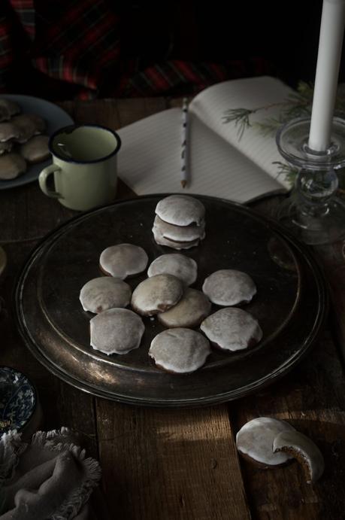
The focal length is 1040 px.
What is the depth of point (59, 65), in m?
1.706
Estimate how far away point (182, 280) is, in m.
1.165
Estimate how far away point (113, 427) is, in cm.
109.5
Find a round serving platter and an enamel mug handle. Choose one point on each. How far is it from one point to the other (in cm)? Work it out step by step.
Round serving platter: at (218, 250), depth ~ 122.2 cm
Enamel mug handle: at (44, 179), depth ~ 130.7 cm
Difference in the image plane ~ 23.2 cm
Depth difference = 130.7 - 122.2 = 8.5 cm
Straight-line distance = sqrt(difference in the image plane**2 + depth difference**2) = sqrt(23.2**2 + 8.5**2) = 24.7 cm
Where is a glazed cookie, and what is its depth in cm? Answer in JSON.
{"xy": [180, 350], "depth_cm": 108.8}
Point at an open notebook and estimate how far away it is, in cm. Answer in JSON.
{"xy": [207, 145], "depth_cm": 147.7}
